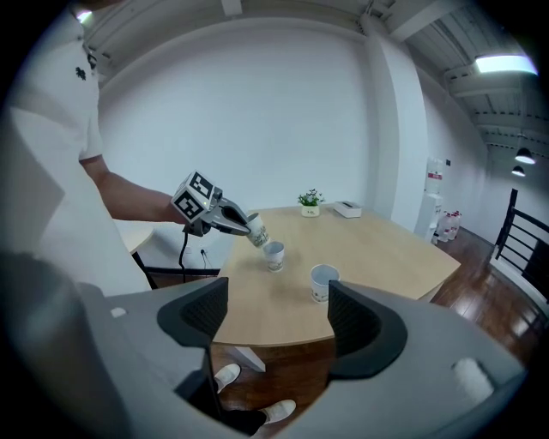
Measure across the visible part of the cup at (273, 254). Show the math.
Physical size ~ 11.0 cm
Endpoints: (273, 241), (273, 272)
Size in the image = 272 - 241 = 31 px
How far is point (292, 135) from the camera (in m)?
0.920
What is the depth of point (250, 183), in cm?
103.8
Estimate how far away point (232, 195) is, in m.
1.062
